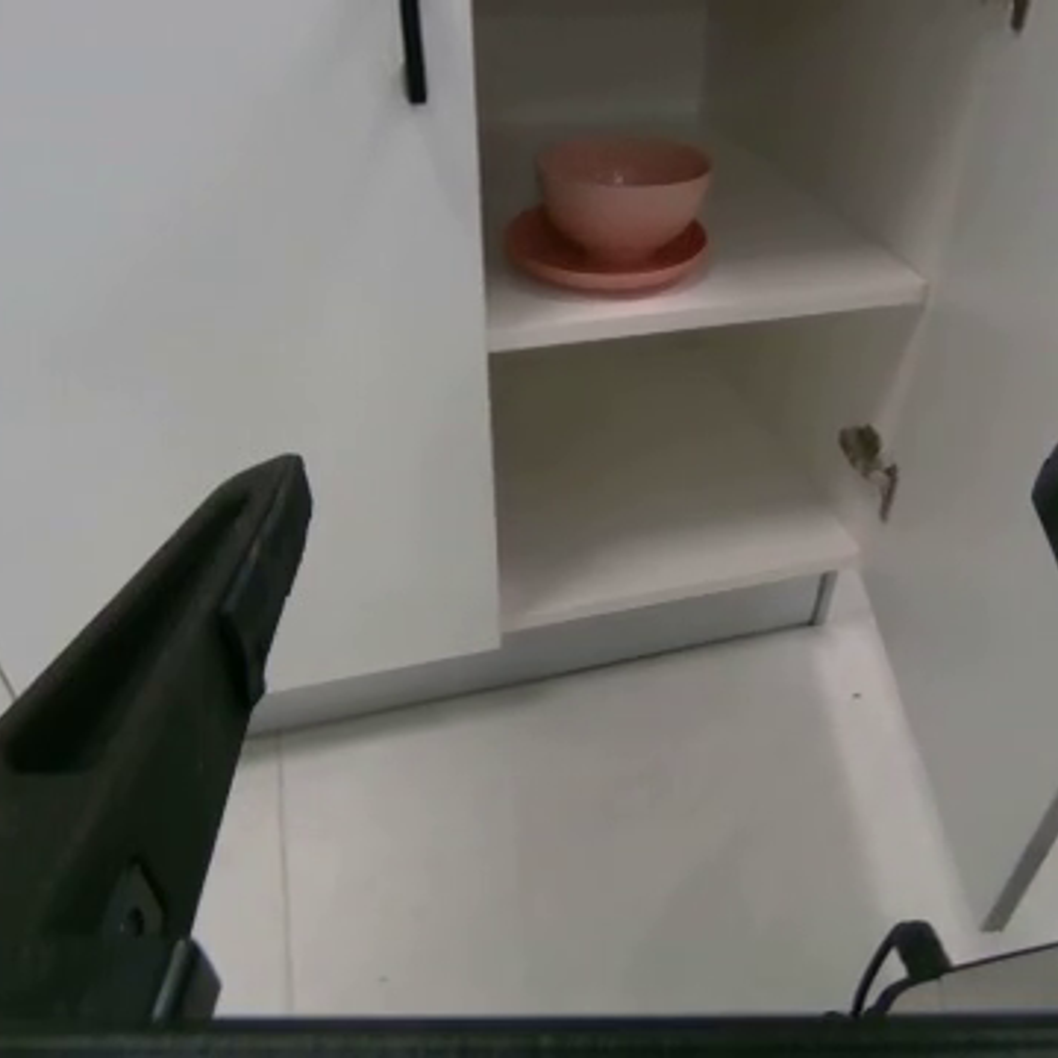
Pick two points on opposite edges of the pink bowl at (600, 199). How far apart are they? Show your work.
True span ≈ 11.7 cm
Edges: (545, 199), (700, 199)
Span in the image = 700 − 545 = 155 px
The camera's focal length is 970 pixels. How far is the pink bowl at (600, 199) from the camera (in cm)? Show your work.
Distance from the camera = focal length × true span / span in the image = 970 × 11.7 / 155 = 73.2 cm
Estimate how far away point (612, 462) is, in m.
0.995
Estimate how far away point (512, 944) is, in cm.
73.8
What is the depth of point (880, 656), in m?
0.977
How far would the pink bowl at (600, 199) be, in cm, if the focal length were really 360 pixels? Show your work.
Distance from the camera = focal length × true span / span in the image = 360 × 11.7 / 155 = 27.2 cm
